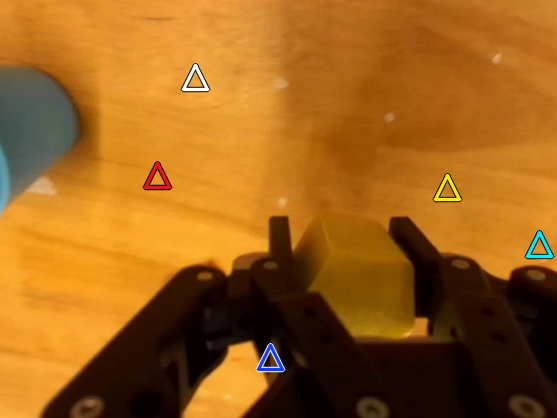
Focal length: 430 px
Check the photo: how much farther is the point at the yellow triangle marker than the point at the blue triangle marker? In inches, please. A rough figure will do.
6 in
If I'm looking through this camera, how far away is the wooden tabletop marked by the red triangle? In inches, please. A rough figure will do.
11 in
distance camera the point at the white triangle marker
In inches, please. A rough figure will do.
10 in
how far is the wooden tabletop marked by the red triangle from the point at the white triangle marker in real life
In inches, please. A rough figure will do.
3 in
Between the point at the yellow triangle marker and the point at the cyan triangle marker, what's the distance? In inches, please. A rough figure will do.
3 in
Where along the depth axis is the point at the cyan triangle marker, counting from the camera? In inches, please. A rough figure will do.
10 in
